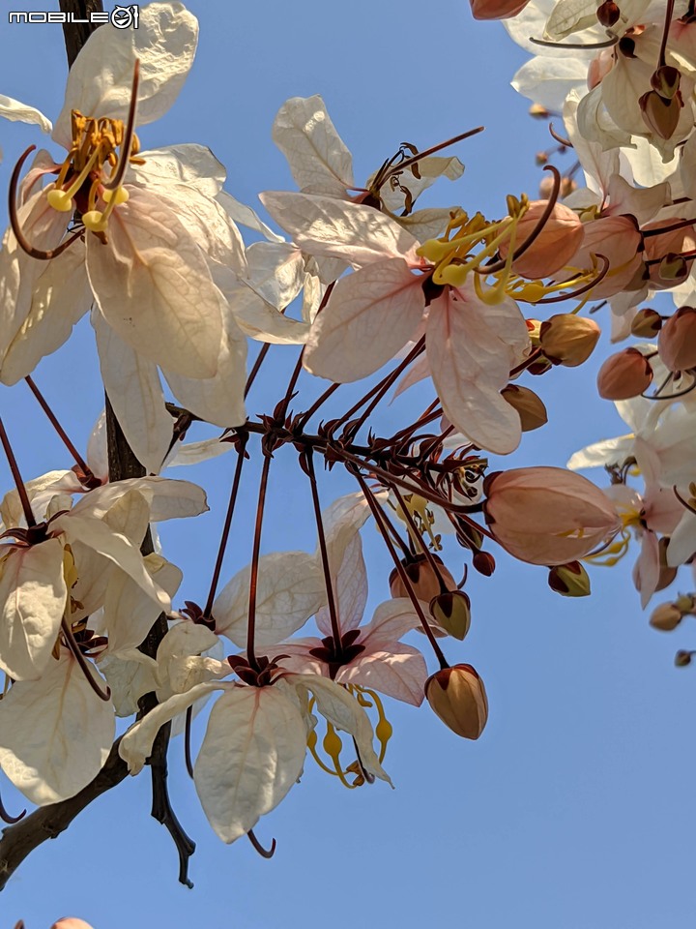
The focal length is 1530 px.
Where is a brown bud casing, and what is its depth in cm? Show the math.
Position in the image: (458, 700)
Edges: (442, 669), (478, 735)
Size in pixels = √((478 − 442)² + (735 − 669)²) = 75 px
Real size ≈ 1.2 cm
Distance from the camera = focal length × real size ÷ size in pixels = 1530 × 1.2 ÷ 75 = 24.5 cm
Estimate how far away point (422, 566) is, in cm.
27.2
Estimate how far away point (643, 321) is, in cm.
30.2
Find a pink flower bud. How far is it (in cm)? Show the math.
Position in the image: (547, 514)
Edges: (485, 501), (620, 527)
Size in pixels = √((620 − 485)² + (527 − 501)²) = 137 px
Real size ≈ 2.1 cm
Distance from the camera = focal length × real size ÷ size in pixels = 1530 × 2.1 ÷ 137 = 23.5 cm
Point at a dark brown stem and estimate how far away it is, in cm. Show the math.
Position in the image: (254, 563)
Edges: (254, 670), (266, 455)
Size in pixels = √((266 − 254)² + (670 − 455)²) = 215 px
Real size ≈ 3.6 cm
Distance from the camera = focal length × real size ÷ size in pixels = 1530 × 3.6 ÷ 215 = 25.6 cm
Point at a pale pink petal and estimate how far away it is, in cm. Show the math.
Position in the image: (157, 286)
Edges: (120, 207), (201, 375)
Size in pixels = √((201 − 120)² + (375 − 207)²) = 187 px
Real size ≈ 2.7 cm
Distance from the camera = focal length × real size ÷ size in pixels = 1530 × 2.7 ÷ 187 = 22.1 cm
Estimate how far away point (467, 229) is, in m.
0.237
